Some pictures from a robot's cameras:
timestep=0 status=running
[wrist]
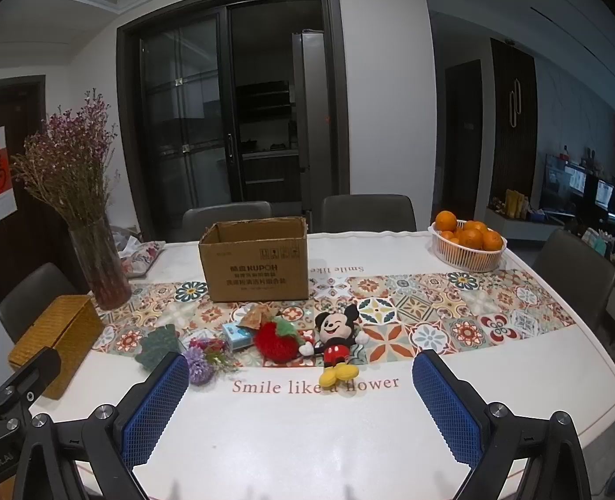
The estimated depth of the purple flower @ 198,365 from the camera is 381 mm.
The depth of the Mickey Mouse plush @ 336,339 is 439 mm.
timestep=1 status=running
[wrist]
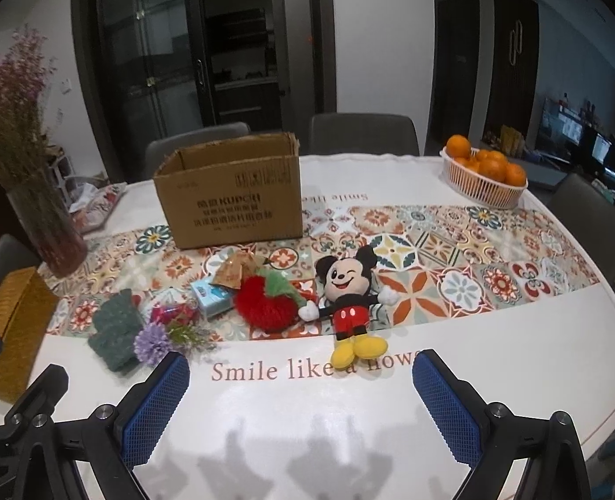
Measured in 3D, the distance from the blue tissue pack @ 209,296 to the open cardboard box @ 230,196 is 159 mm.
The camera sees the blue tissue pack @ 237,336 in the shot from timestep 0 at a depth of 457 mm.
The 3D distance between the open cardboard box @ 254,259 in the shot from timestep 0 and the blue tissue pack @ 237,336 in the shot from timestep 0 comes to 168 mm.
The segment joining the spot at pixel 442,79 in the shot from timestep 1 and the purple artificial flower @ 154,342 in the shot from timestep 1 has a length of 3754 mm.
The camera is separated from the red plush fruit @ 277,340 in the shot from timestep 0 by 430 mm.
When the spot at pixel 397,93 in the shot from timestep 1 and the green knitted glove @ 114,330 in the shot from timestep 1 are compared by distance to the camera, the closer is the green knitted glove @ 114,330 in the shot from timestep 1.
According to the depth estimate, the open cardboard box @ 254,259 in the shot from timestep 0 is 558 mm from the camera.
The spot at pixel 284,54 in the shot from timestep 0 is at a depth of 2994 mm.
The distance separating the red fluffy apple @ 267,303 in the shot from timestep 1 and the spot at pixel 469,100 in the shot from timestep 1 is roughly 3181 mm.
